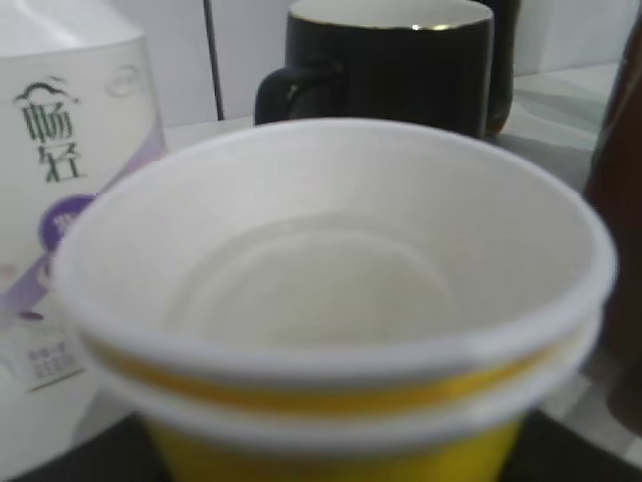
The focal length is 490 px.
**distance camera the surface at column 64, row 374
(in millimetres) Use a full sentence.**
The depth of the surface at column 64, row 374 is 145 millimetres.

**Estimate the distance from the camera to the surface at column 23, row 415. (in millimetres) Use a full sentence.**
The surface at column 23, row 415 appears at a camera distance of 136 millimetres.

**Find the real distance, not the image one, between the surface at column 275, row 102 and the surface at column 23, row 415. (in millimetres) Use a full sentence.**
Measured in 3D, the distance from the surface at column 275, row 102 to the surface at column 23, row 415 is 117 millimetres.

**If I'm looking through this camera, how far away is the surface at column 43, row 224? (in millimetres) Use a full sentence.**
The distance between the lens and the surface at column 43, row 224 is 124 millimetres.

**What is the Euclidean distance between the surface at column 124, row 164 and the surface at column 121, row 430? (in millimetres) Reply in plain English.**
Straight-line distance, the surface at column 124, row 164 to the surface at column 121, row 430: 75 millimetres.

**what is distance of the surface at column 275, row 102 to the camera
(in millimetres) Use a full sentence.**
Along the camera's viewing axis, the surface at column 275, row 102 is 164 millimetres out.

